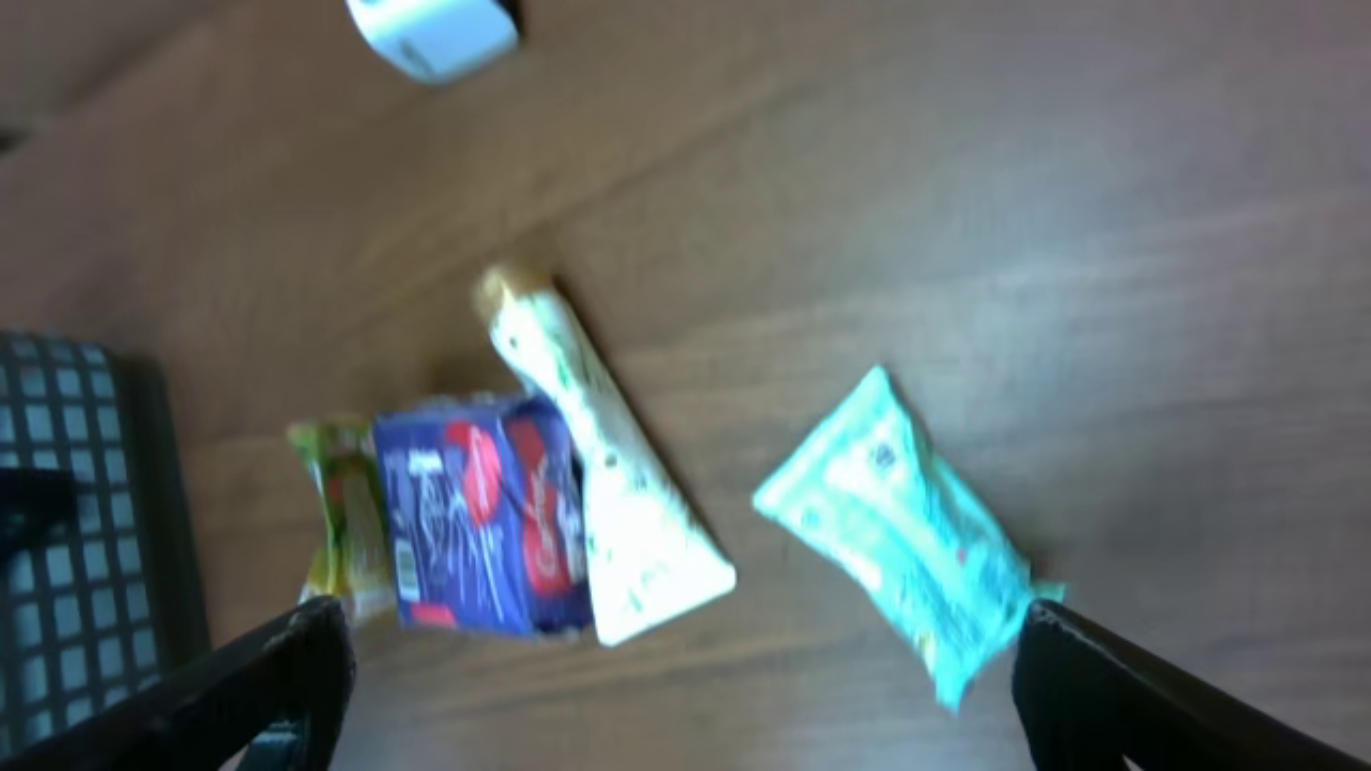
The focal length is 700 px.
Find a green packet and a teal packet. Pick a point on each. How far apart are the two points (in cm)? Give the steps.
Green packet: pixel (350, 568), depth ≈ 43.5 cm
Teal packet: pixel (864, 493), depth ≈ 31.4 cm
Difference in the image plane ≈ 29.8 cm
Depth difference = 43.5 - 31.4 = 12.1 cm
Total distance = sqrt(difference in the image plane^2 + depth difference^2) = sqrt(29.8^2 + 12.1^2) = 32.2 cm
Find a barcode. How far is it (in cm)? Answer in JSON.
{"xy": [408, 575], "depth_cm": 39.8}
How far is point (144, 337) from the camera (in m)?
0.64
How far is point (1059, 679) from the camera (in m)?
0.08
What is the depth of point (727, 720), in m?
0.37
